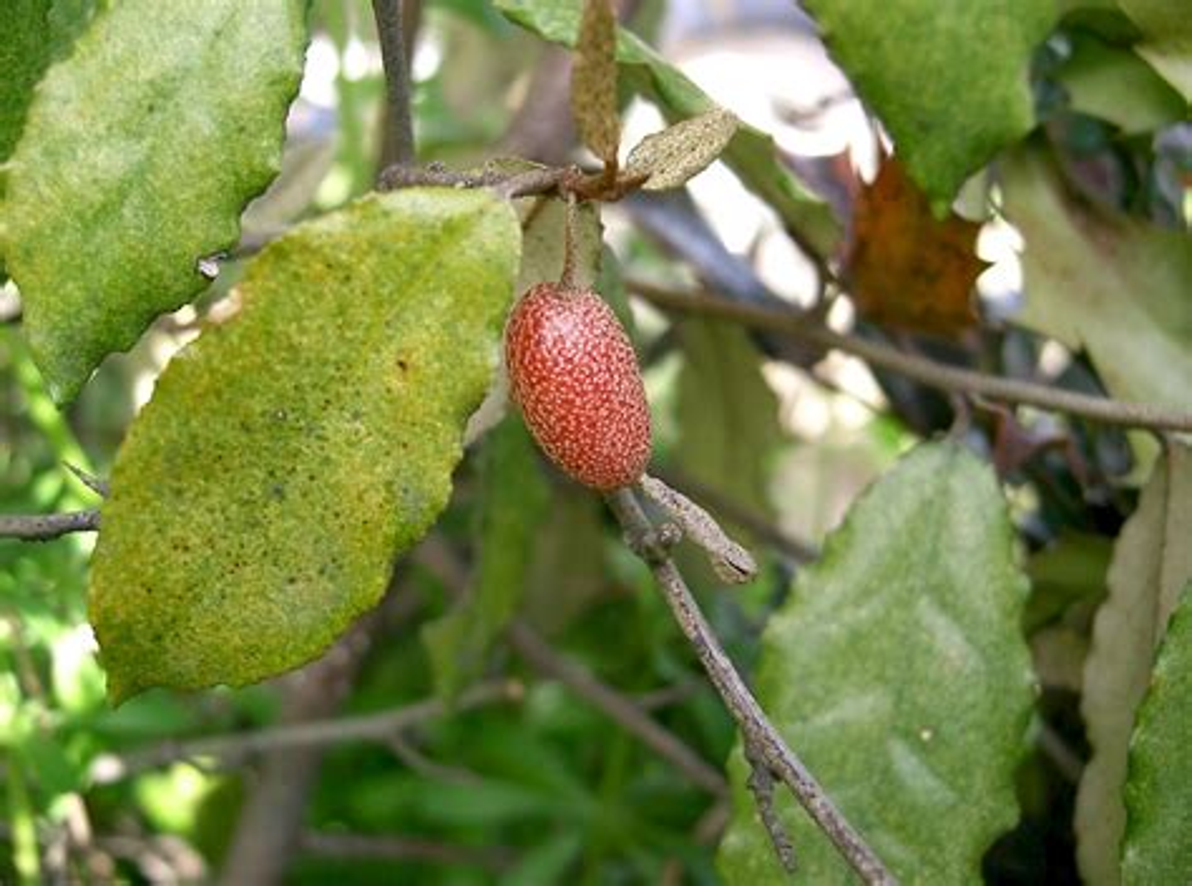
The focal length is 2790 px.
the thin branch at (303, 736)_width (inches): 0.1
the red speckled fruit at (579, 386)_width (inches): 0.4
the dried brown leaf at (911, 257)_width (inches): 0.8
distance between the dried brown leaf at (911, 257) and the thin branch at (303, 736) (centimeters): 11.3
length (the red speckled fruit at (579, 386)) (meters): 0.017
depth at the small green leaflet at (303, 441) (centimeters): 21.4
